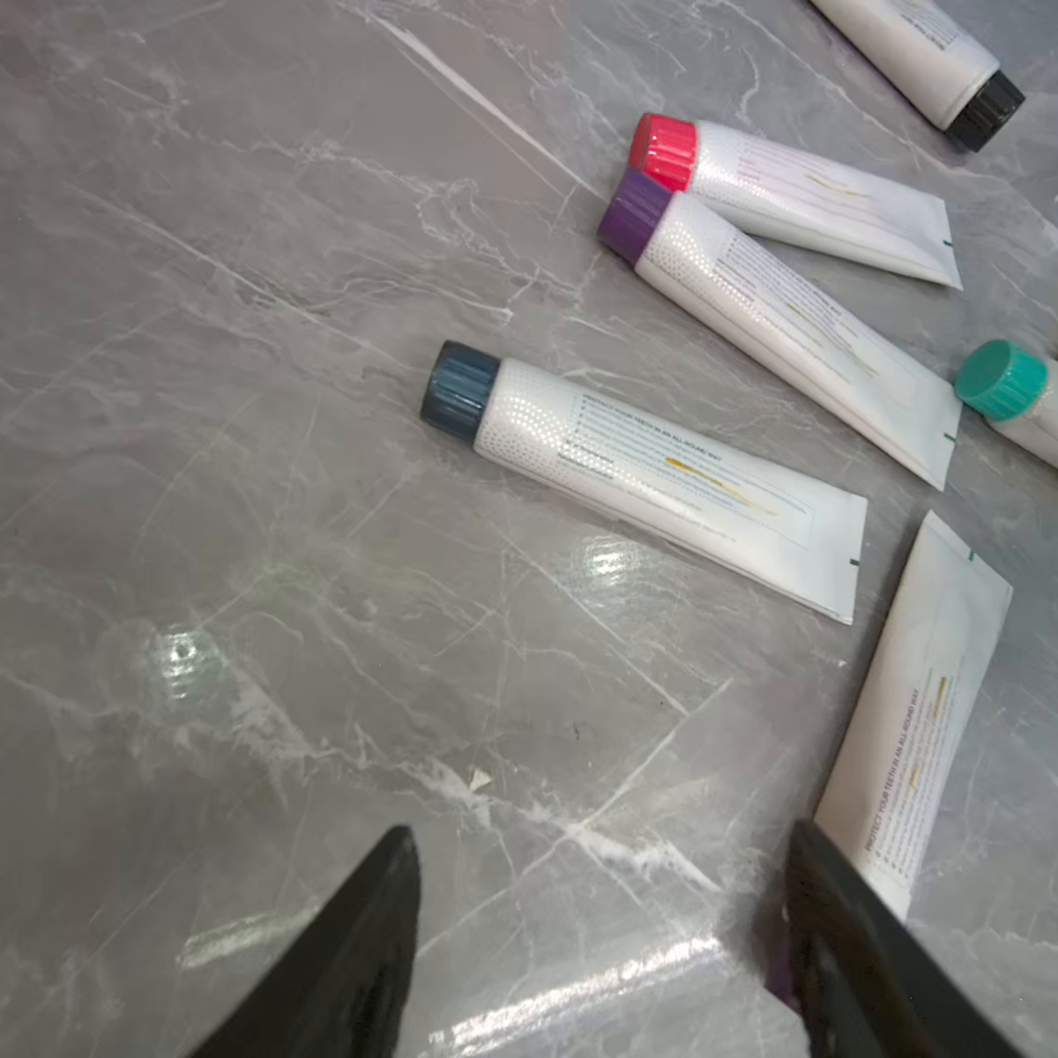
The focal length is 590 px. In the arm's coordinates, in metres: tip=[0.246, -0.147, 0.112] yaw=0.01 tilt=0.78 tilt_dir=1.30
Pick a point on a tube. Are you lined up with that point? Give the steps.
Tube: at (763, 519)
Where the gripper would land, going straight down: (527, 778)
Error right in the picture ≈ 0.078 m
Error up in the picture ≈ 0.078 m
Picture right, in the arm's axes = (cos(yaw), sin(yaw)) = (cos(0.01), sin(0.01)) = (1.000, 0.010)
Picture up, in the arm's axes = (-sin(yaw), cos(yaw)) = (-0.010, 1.000)
Move = error right × picture right + error up × picture up = 0.078 × (1.000, 0.010) + 0.078 × (-0.010, 1.000) = (0.077, 0.079) m
Target = tip + move = (0.246, -0.147) + (0.077, 0.079) = (0.323, -0.068) m
Length of the move = √(0.077² + 0.079²) = 0.110 m
Lined up (within 0.02 m)? 0.110 ≥ 0.02, so no
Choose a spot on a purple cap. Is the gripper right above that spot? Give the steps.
Purple cap: at (628, 226)
Where the gripper would land, going straight down: (527, 778)
Error right in the picture ≈ 0.028 m
Error up in the picture ≈ 0.177 m
Picture right, in the arm's axes = (cos(yaw), sin(yaw)) = (cos(0.01), sin(0.01)) = (1.000, 0.010)
Picture up, in the arm's axes = (-sin(yaw), cos(yaw)) = (-0.010, 1.000)
Move = error right × picture right + error up × picture up = 0.028 × (1.000, 0.010) + 0.177 × (-0.010, 1.000) = (0.026, 0.177) m
Target = tip + move = (0.246, -0.147) + (0.026, 0.177) = (0.272, 0.030) m
Length of the move = √(0.026² + 0.177²) = 0.179 m
Lined up (within 0.02 m)? 0.179 ≥ 0.02, so no
